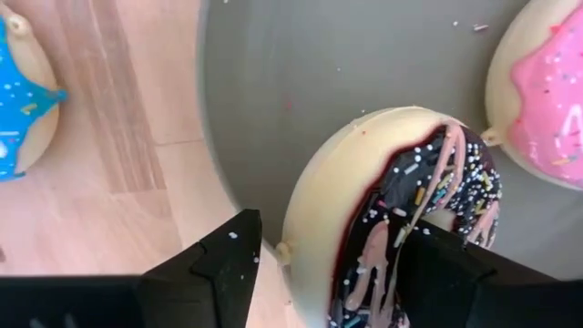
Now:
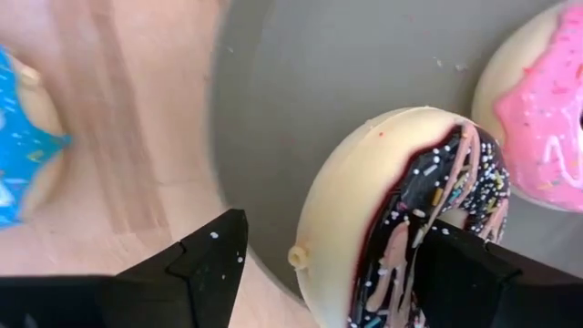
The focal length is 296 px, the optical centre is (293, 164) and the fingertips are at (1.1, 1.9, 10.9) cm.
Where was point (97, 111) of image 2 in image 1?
[93, 67]
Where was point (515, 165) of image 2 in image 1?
[528, 138]
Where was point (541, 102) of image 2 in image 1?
[566, 66]
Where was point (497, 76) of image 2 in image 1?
[520, 36]
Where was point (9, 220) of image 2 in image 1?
[7, 174]
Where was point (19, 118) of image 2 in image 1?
[9, 68]
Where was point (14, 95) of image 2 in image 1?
[2, 43]
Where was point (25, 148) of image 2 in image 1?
[17, 100]
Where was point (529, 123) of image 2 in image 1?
[550, 90]
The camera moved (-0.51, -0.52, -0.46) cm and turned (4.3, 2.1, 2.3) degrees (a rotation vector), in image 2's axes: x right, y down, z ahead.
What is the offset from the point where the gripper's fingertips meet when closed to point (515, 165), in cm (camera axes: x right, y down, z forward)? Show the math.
Match in image 1: (528, 138)
Lens distortion: small
Corrected for the turn = (528, 138) rotated by (-4.3, -2.1, -2.3) degrees = (509, 152)
Disparity in y = 152 - 165 = -13 px
Pixels from centre = 152 - 164 = -12 px
Depth = (focal length * move down - pixels from centre * move ahead) / disparity = (296 * (-0.52) - (-12) * (-0.46)) / (-13) = (-153.92 - 5.52) / (-13) = -159.44 / (-13) = 12.3 cm
Right of the camera ~ 9.4 cm
Down from the camera ~ 0.0 cm
From the fingertips = (right, down, depth) - fingertips = (9.4, 0.0, 12.3) - (1.1, 1.9, 10.9) = (8.3, -1.9, 1.4) cm
Between the fingers? no
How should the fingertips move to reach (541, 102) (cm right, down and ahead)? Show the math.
Match in image 1: (566, 66)
Lens distortion: small
Corrected for the turn = (566, 66) rotated by (-4.3, -2.1, -2.3) degrees = (537, 83)
Disparity in y = 83 - 102 = -19 px
Pixels from centre = 83 - 164 = -81 px
Depth = (focal length * move down - pixels from centre * move ahead) / disparity = (296 * (-0.52) - (-81) * (-0.46)) / (-19) = (-153.92 - 37.26) / (-19) = -191.18 / (-19) = 10.1 cm
Right of the camera ~ 8.6 cm
Down from the camera ~ -2.2 cm
From the fingertips = (right, down, depth) - fingertips = (8.6, -2.2, 10.1) - (1.1, 1.9, 10.9) = (7.5, -4.1, -0.8) cm
Between the fingers? no
